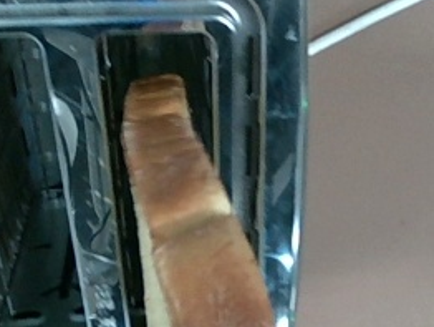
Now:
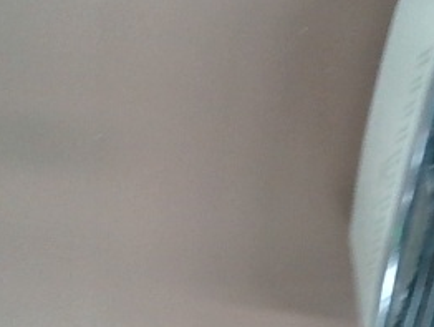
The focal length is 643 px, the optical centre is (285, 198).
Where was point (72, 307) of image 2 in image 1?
out of view
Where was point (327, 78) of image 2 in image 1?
out of view
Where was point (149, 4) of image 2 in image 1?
out of view
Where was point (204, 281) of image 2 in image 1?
out of view
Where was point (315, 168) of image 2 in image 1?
out of view
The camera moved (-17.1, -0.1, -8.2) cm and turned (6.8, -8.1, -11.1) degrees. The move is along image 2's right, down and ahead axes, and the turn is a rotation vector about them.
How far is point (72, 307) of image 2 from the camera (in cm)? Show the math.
Same point in image 1: out of view, so can't triangulate
Depth ≈ 55.5 cm
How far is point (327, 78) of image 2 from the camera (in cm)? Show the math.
Same point in image 1: out of view, so can't triangulate
Depth ≈ 46.5 cm
